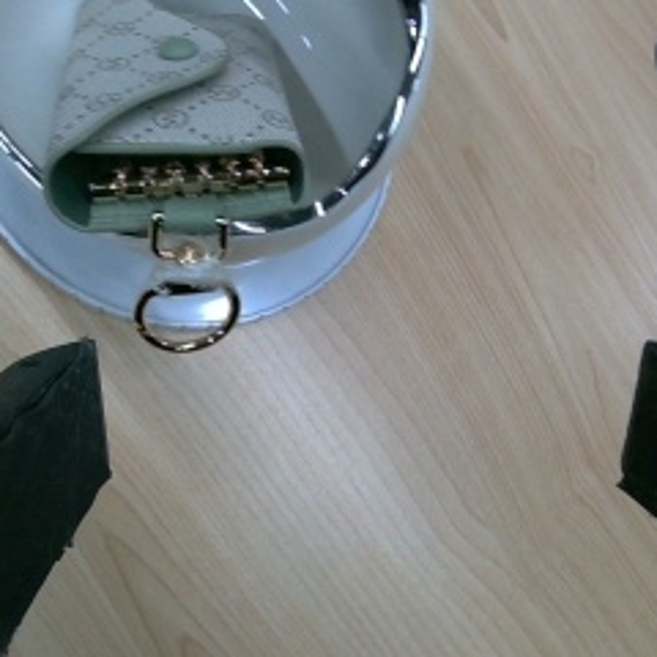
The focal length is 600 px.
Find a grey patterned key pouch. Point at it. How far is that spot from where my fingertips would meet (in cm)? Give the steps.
Where the fingertips would meet: at (361, 362), depth ≈ 11.2 cm
Grey patterned key pouch: at (176, 138), depth ≈ 13.9 cm
Ahead = object depth - fingertip depth = 13.9 - 11.2 = 2.7 cm
Right of the fingertips ≈ -4.1 cm
Down from the fingertips ≈ -5.1 cm
Straight-line distance = √(ahead² + right² + down²) = √(2.7² + (-4.1)² + (-5.1)²) = 7.1 cm
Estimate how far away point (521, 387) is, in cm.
27.9
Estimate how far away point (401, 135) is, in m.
0.154
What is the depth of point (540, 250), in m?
0.288
